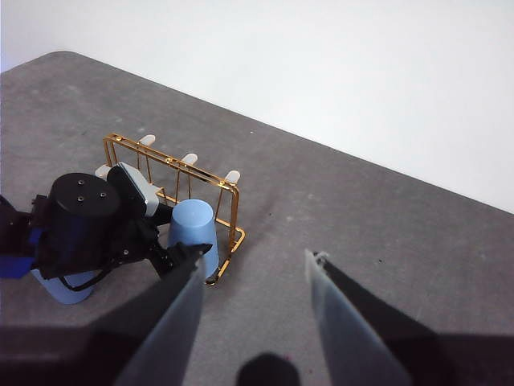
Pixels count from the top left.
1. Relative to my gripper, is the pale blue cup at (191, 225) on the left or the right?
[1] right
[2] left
2
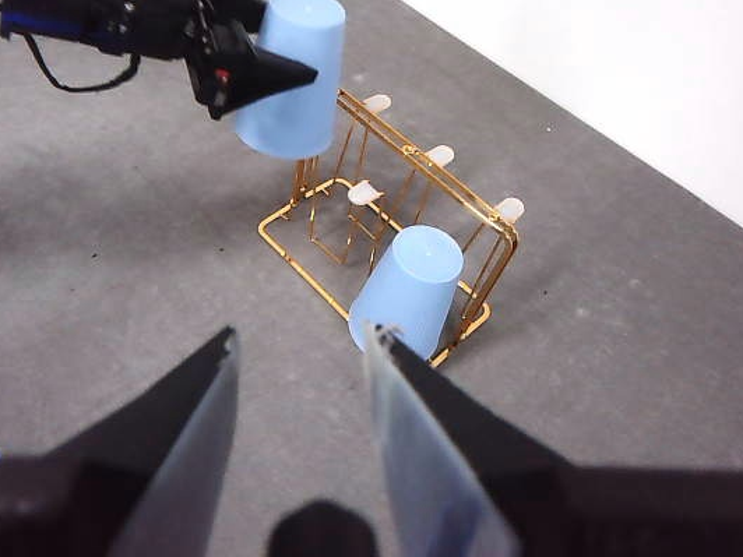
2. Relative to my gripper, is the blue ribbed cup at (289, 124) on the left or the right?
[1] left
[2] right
1
